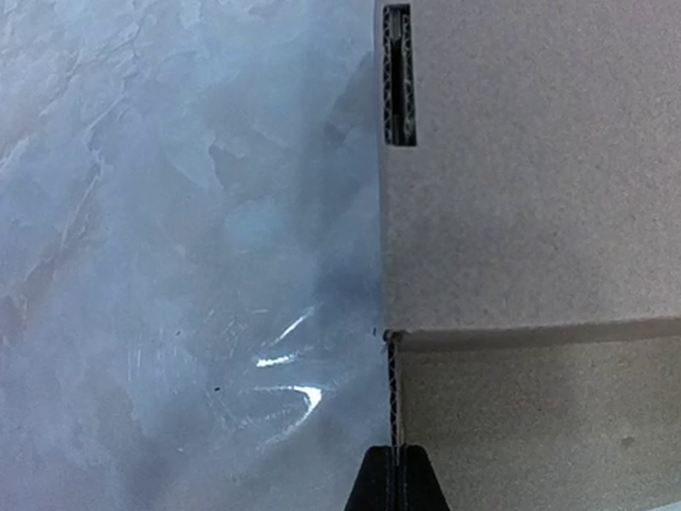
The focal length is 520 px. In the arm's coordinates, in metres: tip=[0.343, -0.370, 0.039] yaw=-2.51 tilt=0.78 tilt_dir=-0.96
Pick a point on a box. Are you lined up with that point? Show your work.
Box: at (616, 111)
Where the gripper would land if lowered vertically: (391, 446)
Error right in the picture ≈ 0.044 m
Error up in the picture ≈ 0.065 m
Picture right, in the arm's axes = (cos(yaw), sin(yaw)) = (cos(-2.51), sin(-2.51)) = (-0.807, -0.590)
Picture up, in the arm's axes = (-sin(yaw), cos(yaw)) = (0.590, -0.807)
Move = error right · picture right + error up · picture up = 0.044 · (-0.807, -0.590) + 0.065 · (0.590, -0.807) = (0.003, -0.078) m
New position = tip + move = (0.343, -0.370) + (0.003, -0.078) = (0.346, -0.448) m
Distance to move = √(0.003² + (-0.078)²) = 0.078 m
Lined up (within 0.02 m)? 0.078 ≥ 0.02, so no
